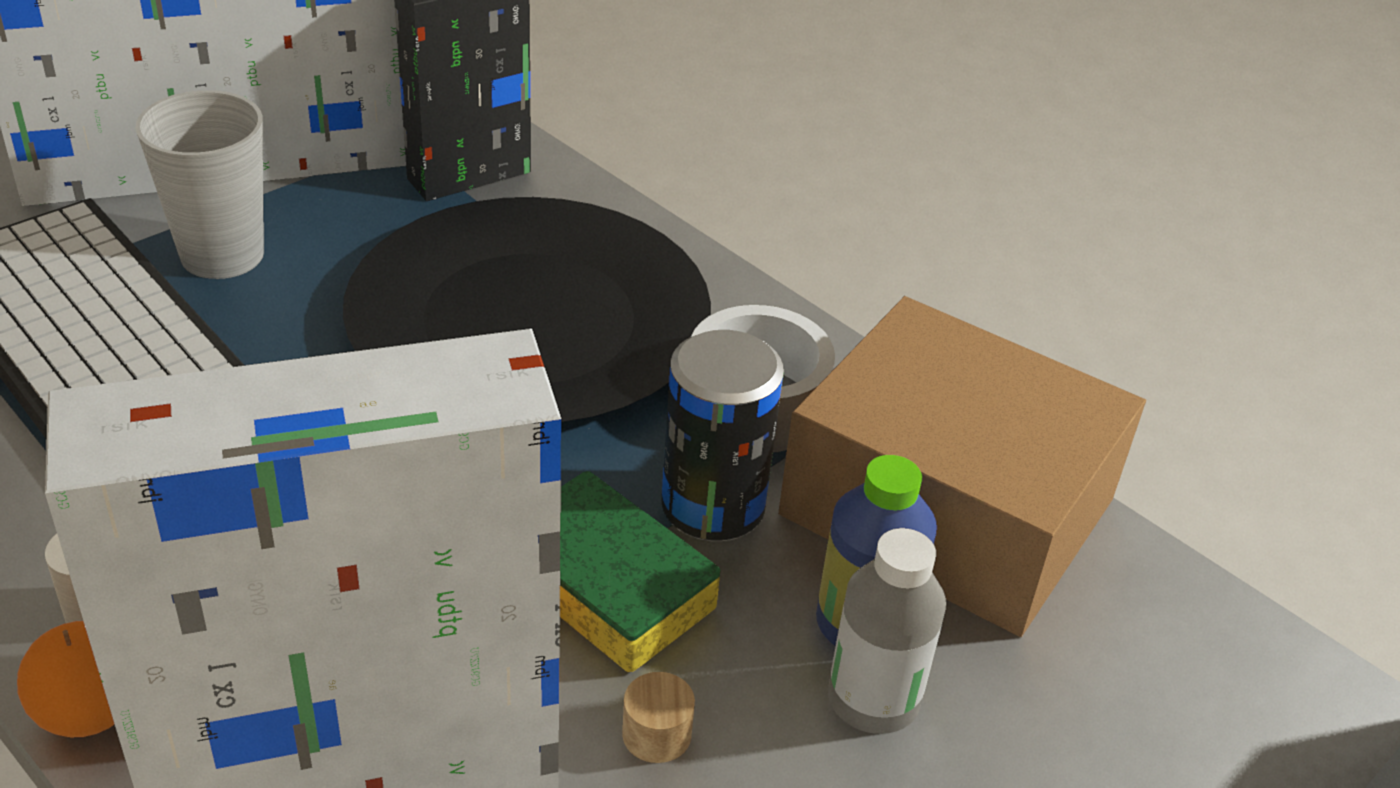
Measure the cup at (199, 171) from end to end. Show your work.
Physical size: about 13.1 cm
Edge pixels: (199, 91), (199, 275)
Apparent size = 275 - 91 = 184 px
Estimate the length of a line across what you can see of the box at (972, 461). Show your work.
Physical size: about 19.1 cm
Edge pixels: (819, 384), (1095, 524)
Apparent size = sqrt((1095 - 819)^2 + (524 - 384)^2) = 309 px
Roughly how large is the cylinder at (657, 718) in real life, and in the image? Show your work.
Physical size: about 4.8 cm
Edge pixels: (655, 762), (661, 672)
Apparent size = sqrt((661 - 655)^2 + (762 - 672)^2) = 90 px
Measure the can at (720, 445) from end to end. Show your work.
Physical size: about 13.1 cm
Edge pixels: (714, 540), (729, 330)
Apparent size = sqrt((729 - 714)^2 + (540 - 330)^2) = 211 px
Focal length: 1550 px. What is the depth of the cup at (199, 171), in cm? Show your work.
Distance from the camera = focal length * physical size / apparent size = 1550 * 13.1 / 184 = 110.4 cm
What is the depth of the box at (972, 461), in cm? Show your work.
Distance from the camera = focal length * physical size / apparent size = 1550 * 19.1 / 309 = 95.8 cm
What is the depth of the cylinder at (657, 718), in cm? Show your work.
Distance from the camera = focal length * physical size / apparent size = 1550 * 4.8 / 90 = 82.7 cm
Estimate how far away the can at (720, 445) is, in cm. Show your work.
Distance from the camera = focal length * physical size / apparent size = 1550 * 13.1 / 211 = 96.2 cm
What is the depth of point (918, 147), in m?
2.816
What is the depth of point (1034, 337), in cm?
241.9
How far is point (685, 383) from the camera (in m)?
0.888
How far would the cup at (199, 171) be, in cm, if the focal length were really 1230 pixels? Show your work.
Distance from the camera = focal length * physical size / apparent size = 1230 * 13.1 / 184 = 87.6 cm
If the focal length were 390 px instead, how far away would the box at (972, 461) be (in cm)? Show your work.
Distance from the camera = focal length * physical size / apparent size = 390 * 19.1 / 309 = 24.1 cm
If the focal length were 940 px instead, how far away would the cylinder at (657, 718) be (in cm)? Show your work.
Distance from the camera = focal length * physical size / apparent size = 940 * 4.8 / 90 = 50.1 cm
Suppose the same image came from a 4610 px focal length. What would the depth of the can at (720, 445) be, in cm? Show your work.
Distance from the camera = focal length * physical size / apparent size = 4610 * 13.1 / 211 = 286.2 cm
